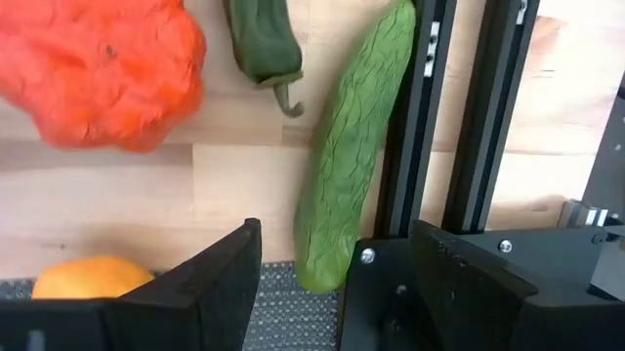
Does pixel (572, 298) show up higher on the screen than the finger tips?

No.

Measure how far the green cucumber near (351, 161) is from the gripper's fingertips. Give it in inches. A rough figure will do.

About 3in.

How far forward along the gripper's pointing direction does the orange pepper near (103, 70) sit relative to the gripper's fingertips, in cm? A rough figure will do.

2cm forward.

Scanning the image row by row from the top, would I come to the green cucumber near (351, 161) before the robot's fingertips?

Yes.

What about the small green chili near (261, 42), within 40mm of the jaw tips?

no

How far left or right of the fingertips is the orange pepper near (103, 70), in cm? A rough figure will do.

Approximately 8cm to the left.

